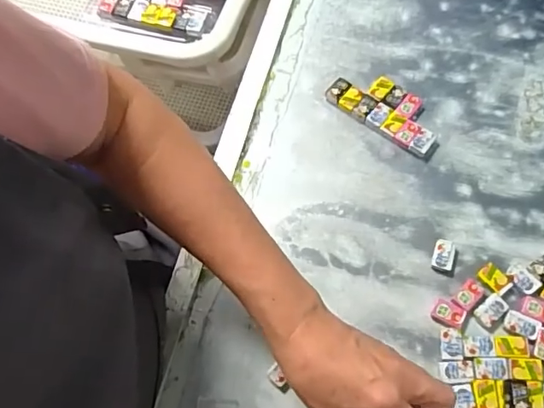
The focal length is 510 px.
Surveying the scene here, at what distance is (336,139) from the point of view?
19.83 inches

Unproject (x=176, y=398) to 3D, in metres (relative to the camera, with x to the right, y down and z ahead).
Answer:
(-0.078, 0.161, 0.420)

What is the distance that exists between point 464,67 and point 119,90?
35.7 cm

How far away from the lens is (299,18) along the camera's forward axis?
0.57 metres

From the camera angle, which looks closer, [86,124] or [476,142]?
[86,124]

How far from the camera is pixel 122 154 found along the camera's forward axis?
0.35m

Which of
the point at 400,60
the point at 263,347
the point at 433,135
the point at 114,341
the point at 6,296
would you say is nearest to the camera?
the point at 6,296

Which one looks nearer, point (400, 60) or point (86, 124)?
point (86, 124)

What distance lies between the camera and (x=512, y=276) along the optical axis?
1.385ft

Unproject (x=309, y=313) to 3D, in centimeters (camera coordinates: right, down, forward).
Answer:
(2.7, 7.8, 35.8)

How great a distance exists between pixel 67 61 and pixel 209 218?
0.435ft

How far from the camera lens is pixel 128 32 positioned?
1.828ft

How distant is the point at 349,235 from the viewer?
460 millimetres

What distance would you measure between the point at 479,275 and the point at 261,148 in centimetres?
23.8

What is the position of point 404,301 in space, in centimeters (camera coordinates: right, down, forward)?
(11.5, 8.5, 43.1)

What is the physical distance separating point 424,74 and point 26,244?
1.388ft

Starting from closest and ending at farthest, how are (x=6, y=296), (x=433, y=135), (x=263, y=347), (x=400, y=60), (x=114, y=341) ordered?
(x=6, y=296), (x=114, y=341), (x=263, y=347), (x=433, y=135), (x=400, y=60)

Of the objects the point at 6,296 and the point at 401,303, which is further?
the point at 401,303

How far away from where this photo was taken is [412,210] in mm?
465

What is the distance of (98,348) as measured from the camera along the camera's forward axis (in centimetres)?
29.0

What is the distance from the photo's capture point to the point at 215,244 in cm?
36.3

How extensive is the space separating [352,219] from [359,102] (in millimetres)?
126

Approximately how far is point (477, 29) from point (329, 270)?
0.32 m
